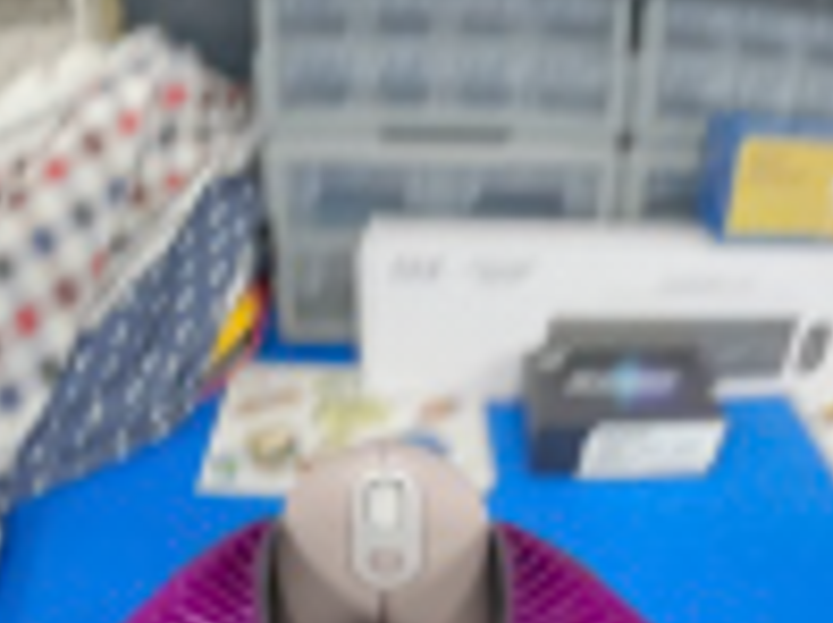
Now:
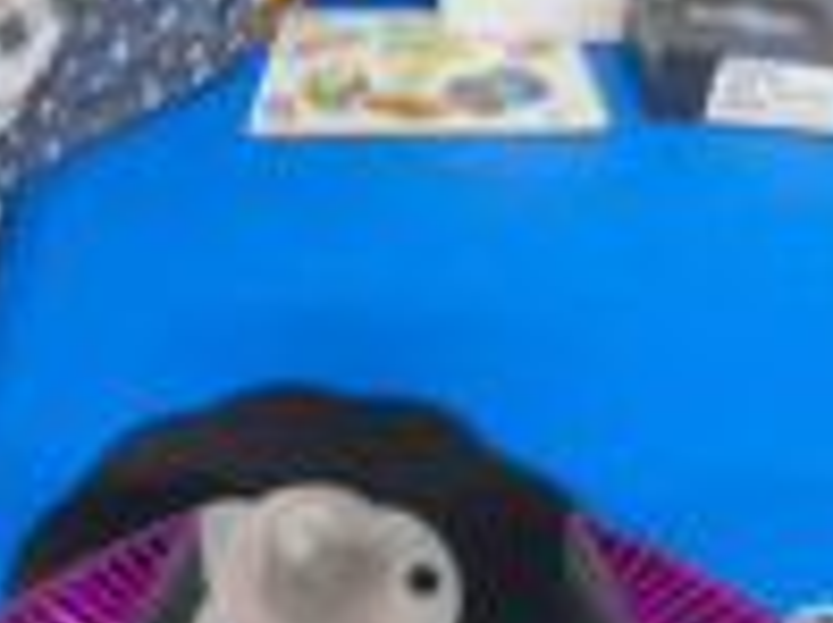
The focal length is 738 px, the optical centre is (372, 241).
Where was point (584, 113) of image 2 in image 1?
[478, 471]
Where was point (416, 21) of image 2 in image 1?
[344, 380]
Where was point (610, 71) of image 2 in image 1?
[503, 432]
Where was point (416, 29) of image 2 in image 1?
[343, 389]
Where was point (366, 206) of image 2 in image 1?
hidden
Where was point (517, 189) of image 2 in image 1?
hidden
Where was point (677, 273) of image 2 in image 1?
hidden
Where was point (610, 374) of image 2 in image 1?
out of view
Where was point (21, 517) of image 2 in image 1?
out of view
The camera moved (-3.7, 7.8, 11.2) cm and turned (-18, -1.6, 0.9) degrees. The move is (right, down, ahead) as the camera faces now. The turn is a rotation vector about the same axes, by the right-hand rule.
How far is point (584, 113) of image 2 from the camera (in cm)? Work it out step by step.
Match in image 1: (478, 471)
Lens distortion: too large to triangulate
Estimated depth ≈ 42.8 cm
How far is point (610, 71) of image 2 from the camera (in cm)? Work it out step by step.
Match in image 1: (503, 432)
Lens distortion: too large to triangulate
Estimated depth ≈ 46.4 cm
